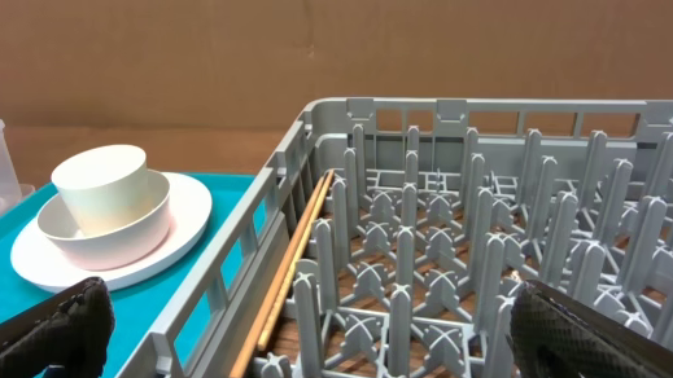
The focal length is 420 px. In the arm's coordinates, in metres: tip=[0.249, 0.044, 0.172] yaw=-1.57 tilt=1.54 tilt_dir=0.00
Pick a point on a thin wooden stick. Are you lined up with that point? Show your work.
Thin wooden stick: pixel (243, 361)
Spot straight below the gripper: below the picture
Gap right in the picture ~ -0.054 m
Gap up in the picture ~ 0.102 m
Picture right, in the arm's axes = (cos(yaw), sin(yaw)) = (cos(-1.57), sin(-1.57)) = (0.001, -1.000)
Picture up, in the arm's axes = (-sin(yaw), cos(yaw)) = (1.000, 0.001)
Move = gap right * picture right + gap up * picture up = -0.054 * (0.001, -1.000) + 0.102 * (1.000, 0.001) = (0.102, 0.054) m
Goal = tip + move = (0.249, 0.044) + (0.102, 0.054) = (0.351, 0.098) m
Distance to move = sqrt(0.102**2 + 0.054**2) = 0.115 m
Lined up (within 0.02 m)? 0.115 >= 0.02, so no
